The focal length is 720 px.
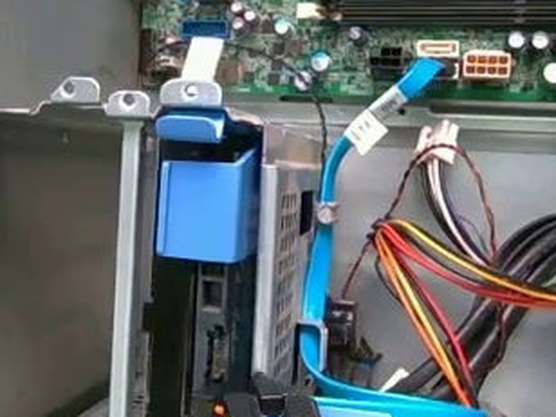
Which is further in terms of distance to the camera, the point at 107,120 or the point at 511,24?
the point at 511,24

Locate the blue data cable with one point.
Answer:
[325, 251]

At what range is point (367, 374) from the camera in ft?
1.07

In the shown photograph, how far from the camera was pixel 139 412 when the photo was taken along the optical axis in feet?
0.67

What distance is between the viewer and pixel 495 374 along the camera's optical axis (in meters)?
0.33

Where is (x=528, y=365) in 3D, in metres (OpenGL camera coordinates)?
(0.108, -0.067, -0.322)

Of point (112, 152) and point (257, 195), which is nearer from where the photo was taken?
point (257, 195)

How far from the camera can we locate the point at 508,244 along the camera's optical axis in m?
0.28

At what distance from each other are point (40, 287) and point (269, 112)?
12.8 cm

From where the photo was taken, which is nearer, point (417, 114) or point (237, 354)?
point (237, 354)

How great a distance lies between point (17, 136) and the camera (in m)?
0.24

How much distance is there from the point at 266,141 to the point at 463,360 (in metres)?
0.12

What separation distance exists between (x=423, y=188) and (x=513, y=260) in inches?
2.29

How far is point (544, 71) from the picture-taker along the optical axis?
29.3cm

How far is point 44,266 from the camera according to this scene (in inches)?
10.67

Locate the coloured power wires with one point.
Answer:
(466, 271)

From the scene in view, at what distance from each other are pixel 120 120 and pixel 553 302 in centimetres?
15.9

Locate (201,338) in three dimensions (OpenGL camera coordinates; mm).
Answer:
(-21, -35, -194)

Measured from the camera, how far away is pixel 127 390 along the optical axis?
19.9 centimetres
